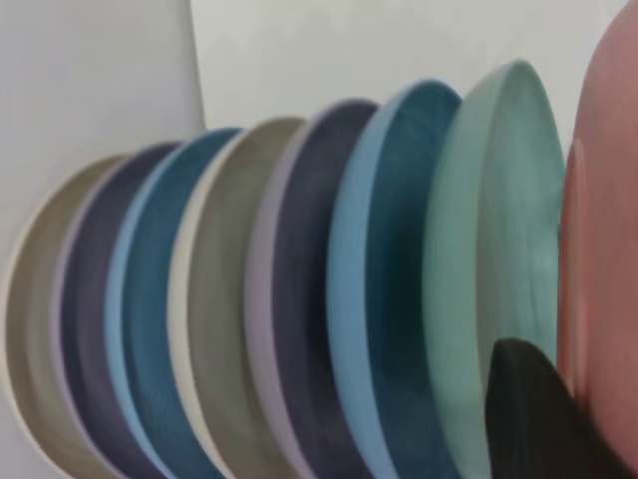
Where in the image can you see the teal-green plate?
(493, 250)

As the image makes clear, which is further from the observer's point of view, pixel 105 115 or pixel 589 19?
pixel 105 115

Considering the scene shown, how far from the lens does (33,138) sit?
1.433 feet

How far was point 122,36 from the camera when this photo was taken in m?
0.484

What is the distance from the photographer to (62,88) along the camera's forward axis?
17.97 inches

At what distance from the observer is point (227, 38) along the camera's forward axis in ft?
1.484

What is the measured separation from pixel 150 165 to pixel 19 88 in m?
0.180

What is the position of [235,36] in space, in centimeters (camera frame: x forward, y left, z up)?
(44.9, 6.6, 15.4)

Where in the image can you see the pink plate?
(608, 250)

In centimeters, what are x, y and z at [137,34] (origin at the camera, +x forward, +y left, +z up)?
(48.3, 14.8, 16.7)

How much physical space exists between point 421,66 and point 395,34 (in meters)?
0.028

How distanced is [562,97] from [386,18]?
0.403 ft

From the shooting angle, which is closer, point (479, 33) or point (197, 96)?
point (479, 33)

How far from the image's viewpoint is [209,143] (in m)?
0.302

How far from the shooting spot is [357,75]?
41.3 centimetres

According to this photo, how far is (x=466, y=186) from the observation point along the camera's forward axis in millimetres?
188

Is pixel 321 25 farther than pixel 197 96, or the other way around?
pixel 197 96

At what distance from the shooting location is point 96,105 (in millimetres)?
472

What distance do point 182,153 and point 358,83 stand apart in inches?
6.51
